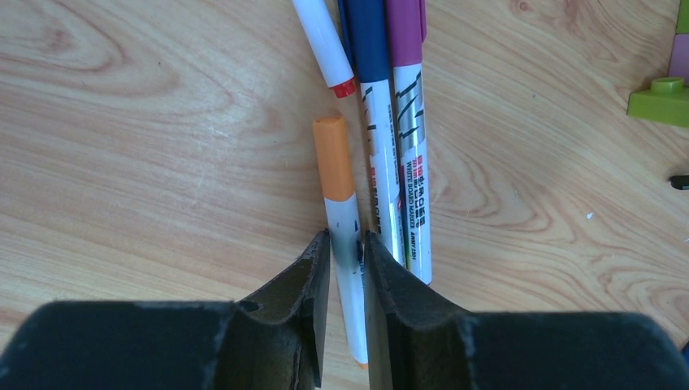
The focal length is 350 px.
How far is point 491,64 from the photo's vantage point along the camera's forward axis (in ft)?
0.432

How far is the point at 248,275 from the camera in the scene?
15.5cm

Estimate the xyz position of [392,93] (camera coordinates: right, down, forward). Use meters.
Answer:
(0.015, -0.038, 0.126)

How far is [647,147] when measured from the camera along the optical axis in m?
0.154

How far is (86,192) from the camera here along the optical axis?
131 mm

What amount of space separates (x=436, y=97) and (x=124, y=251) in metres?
0.140

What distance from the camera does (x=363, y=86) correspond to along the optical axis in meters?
0.120

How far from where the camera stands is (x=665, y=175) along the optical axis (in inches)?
6.35

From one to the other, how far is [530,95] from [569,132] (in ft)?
0.085

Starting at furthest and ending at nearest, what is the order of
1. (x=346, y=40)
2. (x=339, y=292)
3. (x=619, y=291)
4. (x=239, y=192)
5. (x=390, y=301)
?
(x=619, y=291)
(x=339, y=292)
(x=239, y=192)
(x=346, y=40)
(x=390, y=301)

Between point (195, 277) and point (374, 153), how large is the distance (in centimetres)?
9.4

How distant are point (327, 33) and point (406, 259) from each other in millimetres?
94

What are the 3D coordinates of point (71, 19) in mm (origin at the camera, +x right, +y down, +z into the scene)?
(-88, -56, 110)

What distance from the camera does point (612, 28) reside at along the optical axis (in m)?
0.132

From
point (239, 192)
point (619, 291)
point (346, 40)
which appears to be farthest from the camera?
point (619, 291)

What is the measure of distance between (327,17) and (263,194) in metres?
0.069

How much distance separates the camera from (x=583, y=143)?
150 mm

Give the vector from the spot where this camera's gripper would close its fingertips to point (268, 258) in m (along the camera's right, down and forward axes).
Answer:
(-0.034, 0.009, 0.003)

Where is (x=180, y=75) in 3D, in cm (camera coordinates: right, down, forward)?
(-5.8, -4.2, 12.0)

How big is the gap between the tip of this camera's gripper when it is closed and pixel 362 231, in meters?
0.008

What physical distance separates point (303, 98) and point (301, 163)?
0.025 meters

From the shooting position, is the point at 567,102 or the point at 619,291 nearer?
the point at 567,102

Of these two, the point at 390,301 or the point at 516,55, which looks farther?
the point at 516,55

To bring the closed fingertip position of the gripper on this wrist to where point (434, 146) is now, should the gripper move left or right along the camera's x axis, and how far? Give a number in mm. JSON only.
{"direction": "right", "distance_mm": 35}

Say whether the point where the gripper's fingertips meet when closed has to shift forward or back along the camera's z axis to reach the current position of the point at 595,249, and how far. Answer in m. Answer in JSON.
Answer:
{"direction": "forward", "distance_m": 0.024}

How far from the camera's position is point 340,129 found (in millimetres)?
124
